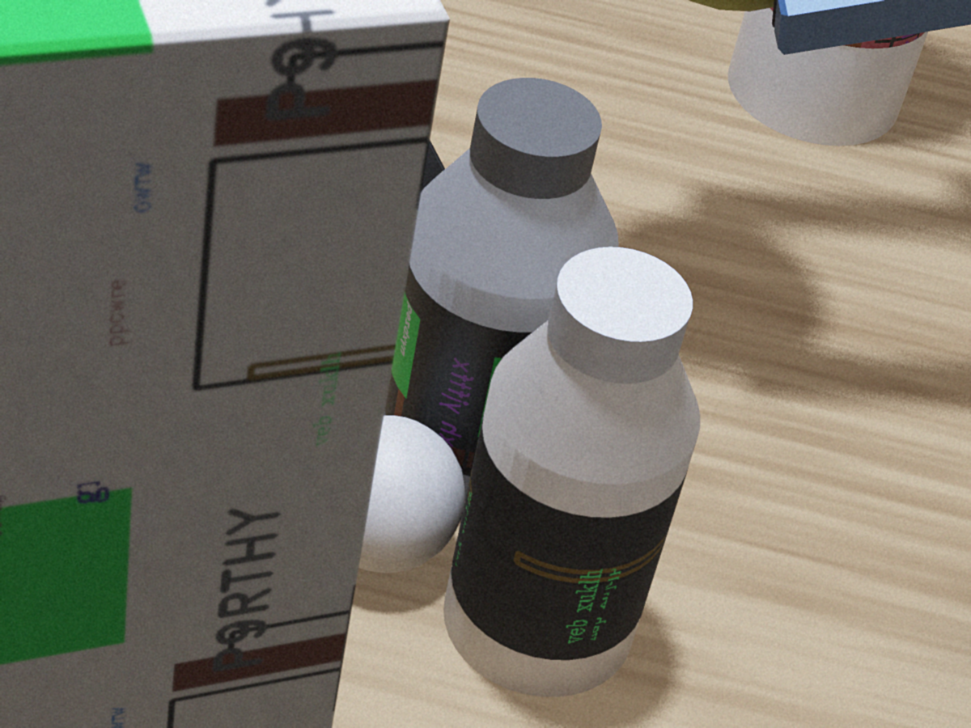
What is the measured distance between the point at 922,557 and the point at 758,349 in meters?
0.085

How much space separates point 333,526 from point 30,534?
0.042 m

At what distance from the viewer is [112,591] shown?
280mm

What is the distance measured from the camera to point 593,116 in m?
0.503

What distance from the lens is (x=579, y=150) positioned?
493mm

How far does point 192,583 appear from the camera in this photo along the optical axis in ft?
0.932

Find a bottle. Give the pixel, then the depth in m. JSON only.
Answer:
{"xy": [575, 480], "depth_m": 0.466}

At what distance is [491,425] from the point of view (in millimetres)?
479

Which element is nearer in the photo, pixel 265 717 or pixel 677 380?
pixel 265 717

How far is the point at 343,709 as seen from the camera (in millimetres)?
509

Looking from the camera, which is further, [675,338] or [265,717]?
[675,338]

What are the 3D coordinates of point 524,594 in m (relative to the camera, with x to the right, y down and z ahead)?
(0.009, 0.054, 0.496)

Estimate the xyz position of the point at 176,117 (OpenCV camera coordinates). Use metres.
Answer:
(-0.033, -0.026, 0.227)

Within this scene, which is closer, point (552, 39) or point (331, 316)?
point (331, 316)

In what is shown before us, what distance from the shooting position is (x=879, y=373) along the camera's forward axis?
2.048 feet

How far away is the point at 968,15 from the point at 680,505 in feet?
0.492

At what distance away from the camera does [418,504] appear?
1.694 feet

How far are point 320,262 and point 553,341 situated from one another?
21.6 centimetres
